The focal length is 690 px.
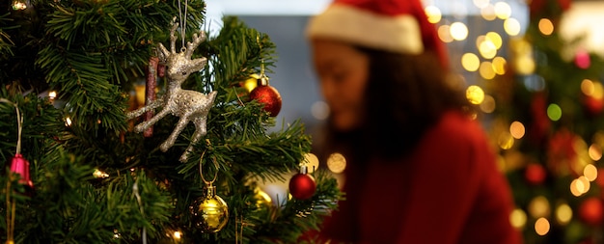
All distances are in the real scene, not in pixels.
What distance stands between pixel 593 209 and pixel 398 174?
118 centimetres

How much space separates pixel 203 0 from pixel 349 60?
2.82 feet

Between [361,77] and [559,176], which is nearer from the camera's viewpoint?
[361,77]

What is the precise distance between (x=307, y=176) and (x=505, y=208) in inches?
34.3

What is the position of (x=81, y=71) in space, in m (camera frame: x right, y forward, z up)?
(-0.19, 0.60, 0.04)

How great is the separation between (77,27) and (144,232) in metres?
0.18

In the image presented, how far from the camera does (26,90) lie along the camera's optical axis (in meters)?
0.69

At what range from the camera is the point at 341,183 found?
1833 millimetres

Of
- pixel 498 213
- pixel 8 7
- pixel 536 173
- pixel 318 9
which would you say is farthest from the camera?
pixel 318 9

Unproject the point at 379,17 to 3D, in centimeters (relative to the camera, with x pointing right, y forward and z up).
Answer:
(17, 148, 22)

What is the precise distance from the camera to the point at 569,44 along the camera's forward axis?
2.42 m

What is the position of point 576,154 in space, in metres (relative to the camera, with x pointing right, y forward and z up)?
(0.95, 2.40, -0.11)

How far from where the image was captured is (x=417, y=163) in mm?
1454

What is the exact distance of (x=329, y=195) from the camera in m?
0.74

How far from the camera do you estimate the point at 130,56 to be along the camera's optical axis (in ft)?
2.07

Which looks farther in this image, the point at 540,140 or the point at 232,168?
the point at 540,140

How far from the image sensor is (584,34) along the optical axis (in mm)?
2436

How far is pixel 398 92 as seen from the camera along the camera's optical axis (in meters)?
1.52

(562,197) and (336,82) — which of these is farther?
(562,197)

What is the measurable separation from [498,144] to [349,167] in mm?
945

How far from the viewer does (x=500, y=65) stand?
249 centimetres

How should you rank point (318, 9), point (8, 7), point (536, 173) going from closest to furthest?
point (8, 7)
point (536, 173)
point (318, 9)

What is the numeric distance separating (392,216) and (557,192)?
45.1 inches
